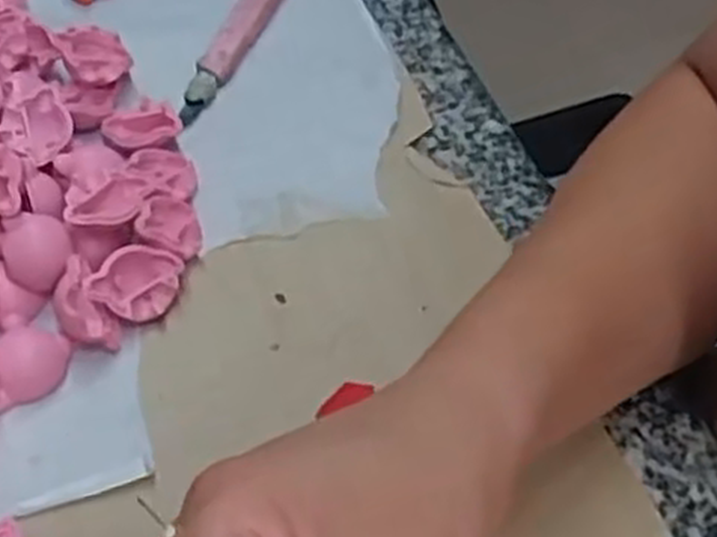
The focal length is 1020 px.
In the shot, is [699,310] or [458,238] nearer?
[699,310]

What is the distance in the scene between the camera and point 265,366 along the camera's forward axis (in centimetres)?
38.2

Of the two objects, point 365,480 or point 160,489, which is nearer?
point 365,480

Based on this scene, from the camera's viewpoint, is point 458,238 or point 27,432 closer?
point 27,432

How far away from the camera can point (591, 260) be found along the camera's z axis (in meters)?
0.315

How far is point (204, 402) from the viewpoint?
1.219 ft

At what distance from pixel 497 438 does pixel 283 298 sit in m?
0.151

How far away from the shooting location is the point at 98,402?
36.8cm

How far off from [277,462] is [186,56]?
0.302 metres

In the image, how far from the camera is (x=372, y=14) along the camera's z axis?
1.668 feet

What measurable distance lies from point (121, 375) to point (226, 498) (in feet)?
0.496

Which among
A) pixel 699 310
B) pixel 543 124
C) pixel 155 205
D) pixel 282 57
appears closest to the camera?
pixel 699 310

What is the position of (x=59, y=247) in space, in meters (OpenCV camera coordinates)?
(-0.117, -0.008, 0.390)

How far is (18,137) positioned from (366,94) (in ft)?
0.520

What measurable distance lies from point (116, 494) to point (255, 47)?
0.774 ft

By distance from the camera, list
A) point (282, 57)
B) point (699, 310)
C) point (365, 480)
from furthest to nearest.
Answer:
point (282, 57) > point (699, 310) > point (365, 480)

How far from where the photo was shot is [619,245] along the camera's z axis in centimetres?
32.4

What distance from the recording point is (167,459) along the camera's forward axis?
0.352 metres

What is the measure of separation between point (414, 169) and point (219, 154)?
8.6cm

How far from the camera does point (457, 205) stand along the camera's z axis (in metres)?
0.433

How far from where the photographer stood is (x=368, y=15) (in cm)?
50.5

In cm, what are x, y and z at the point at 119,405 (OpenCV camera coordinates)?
(-8.7, 4.9, 36.7)

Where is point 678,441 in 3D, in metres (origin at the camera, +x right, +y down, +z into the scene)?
(0.110, 0.059, 0.363)
